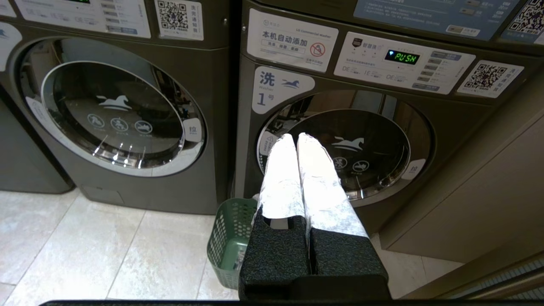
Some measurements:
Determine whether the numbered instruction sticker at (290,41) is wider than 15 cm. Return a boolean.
False
